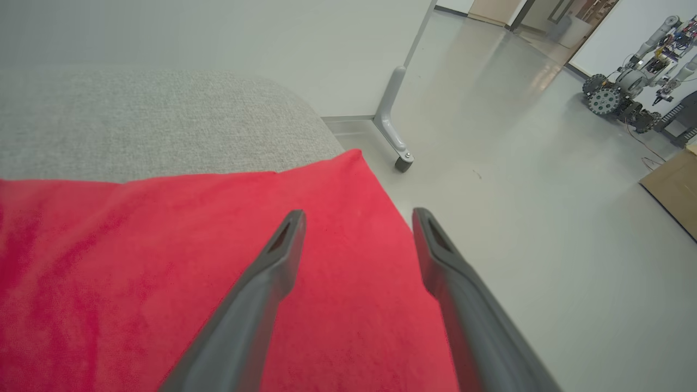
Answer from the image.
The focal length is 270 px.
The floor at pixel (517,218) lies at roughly 37.9in from the camera.
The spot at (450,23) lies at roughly 104.1in from the camera.
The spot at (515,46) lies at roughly 110.3in from the camera.
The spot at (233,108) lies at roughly 9.1in from the camera.
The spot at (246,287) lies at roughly 2.8in from the camera.
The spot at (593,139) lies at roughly 67.1in from the camera.
